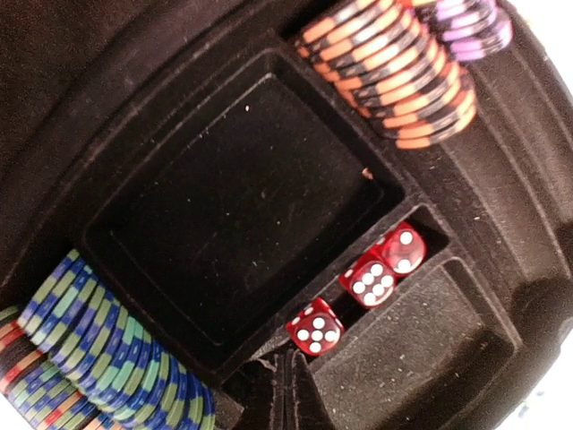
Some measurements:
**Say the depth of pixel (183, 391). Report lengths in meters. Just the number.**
0.088

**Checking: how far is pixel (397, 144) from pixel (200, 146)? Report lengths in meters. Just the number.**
0.070

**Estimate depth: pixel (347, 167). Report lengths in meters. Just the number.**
0.113

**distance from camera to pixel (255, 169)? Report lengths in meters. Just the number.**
0.112

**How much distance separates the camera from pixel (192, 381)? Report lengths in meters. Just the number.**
0.095

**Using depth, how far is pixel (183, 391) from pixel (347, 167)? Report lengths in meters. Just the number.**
0.101

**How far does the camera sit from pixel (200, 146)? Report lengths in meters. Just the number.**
0.110

